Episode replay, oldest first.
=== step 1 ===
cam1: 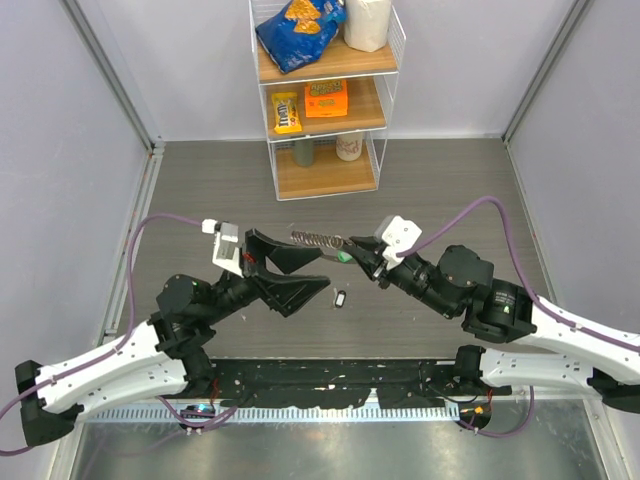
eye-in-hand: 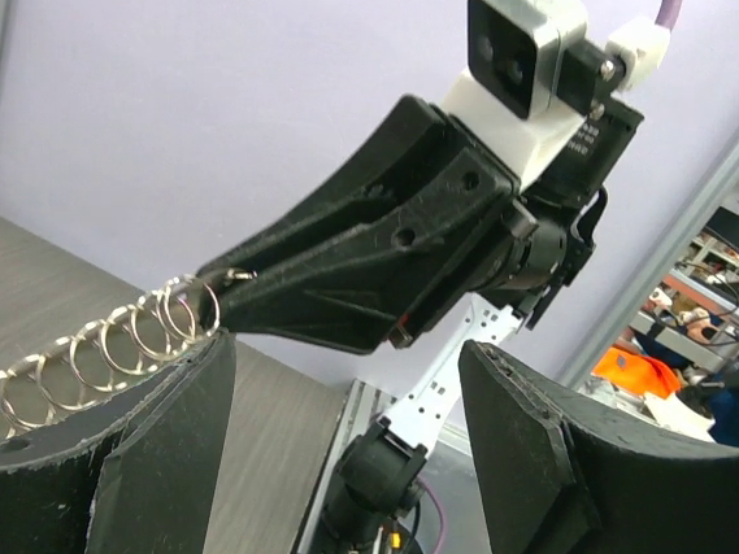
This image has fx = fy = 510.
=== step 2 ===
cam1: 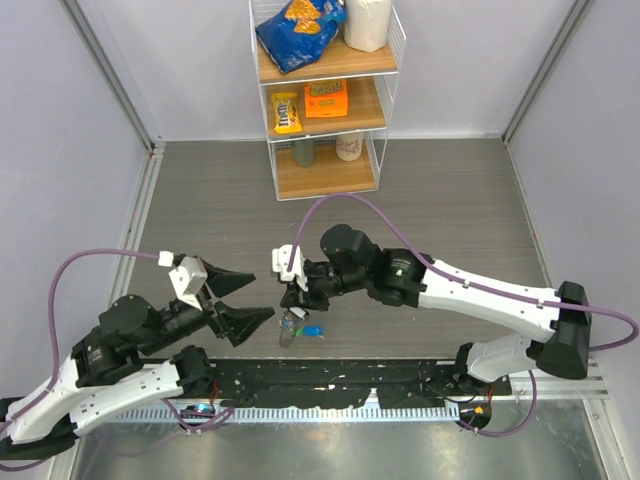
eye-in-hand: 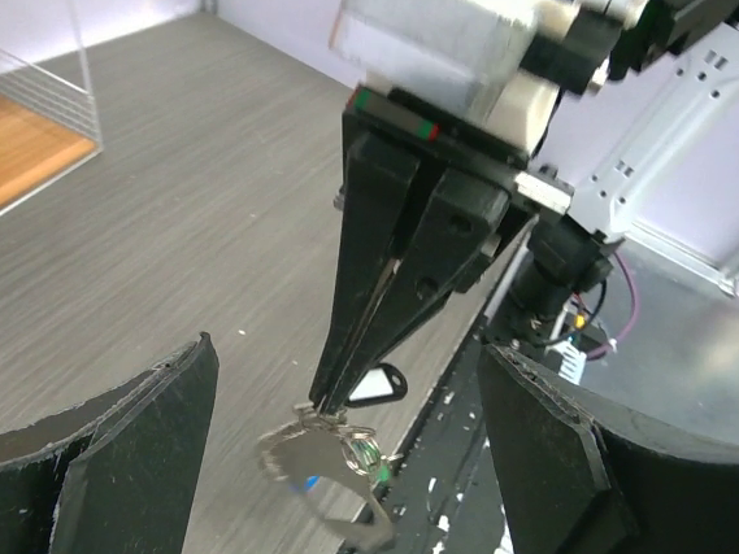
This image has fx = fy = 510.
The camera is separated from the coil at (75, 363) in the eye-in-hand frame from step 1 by 150 millimeters.
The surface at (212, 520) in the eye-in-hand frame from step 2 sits 386 millimeters from the camera.
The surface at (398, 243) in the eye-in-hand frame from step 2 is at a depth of 182 millimeters.
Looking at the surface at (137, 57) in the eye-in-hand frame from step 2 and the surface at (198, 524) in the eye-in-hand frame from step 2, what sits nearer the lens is the surface at (198, 524) in the eye-in-hand frame from step 2.
